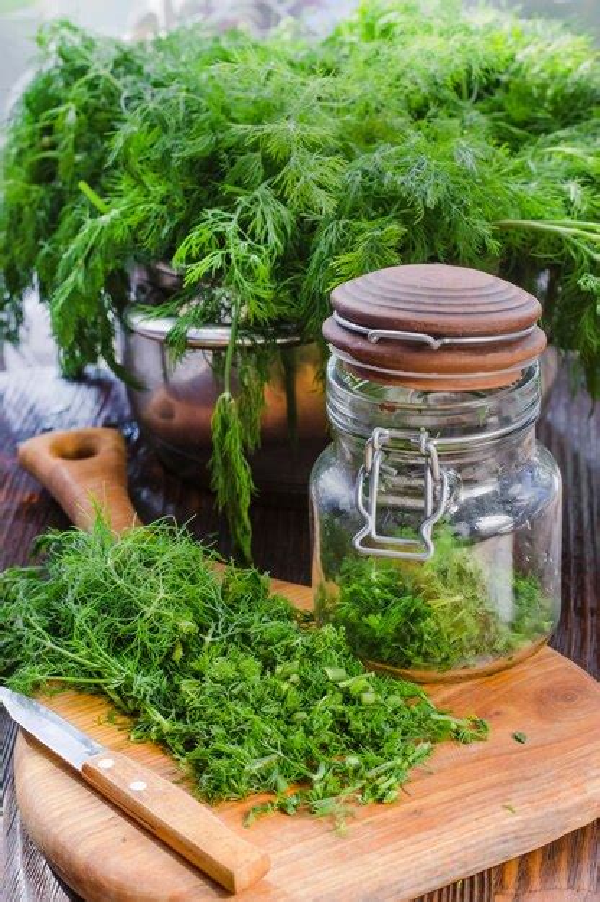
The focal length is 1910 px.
From where this photo was taken, how far away is the metal wire clasp?
1. 119 cm 2. 183 cm 3. 281 cm 4. 78 cm
=> 4. 78 cm
The wooden jar lid is how far from the camera?
1. 75 cm 2. 38 cm
=> 1. 75 cm
which of the copper pot and the jar neck does the camera see from farther away
1. the jar neck 2. the copper pot
=> 2. the copper pot
Is point (101, 313) nearer than 200 cm to the camera or not?
1. No 2. Yes
=> 2. Yes
Need depth of point (121, 706) from the camera.
1. 80 cm 2. 36 cm 3. 54 cm 4. 24 cm
=> 1. 80 cm
distance the metal wire clasp at pixel (372, 496) and the copper pot at pixel (198, 392)
1. 9 cm 2. 20 cm
=> 2. 20 cm
What's the as-the-crow-flies distance from the wooden jar lid at pixel (436, 327) to point (449, 437)?
1. 29 cm 2. 17 cm 3. 10 cm 4. 6 cm
=> 4. 6 cm
